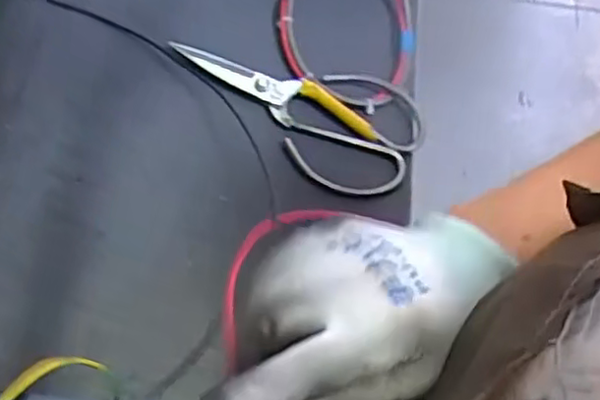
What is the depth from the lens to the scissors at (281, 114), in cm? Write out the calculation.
Opposite edges: (173, 50), (412, 100)
Actual span parallel to the image plane: about 18.5 cm
Span in pixels = sqrt((412 - 173)^2 + (100 - 50)^2) = 244 px
Focal length: about 650 px
Distance = focal length * actual span / span in pixels = 650 * 18.5 / 244 = 49.3 cm
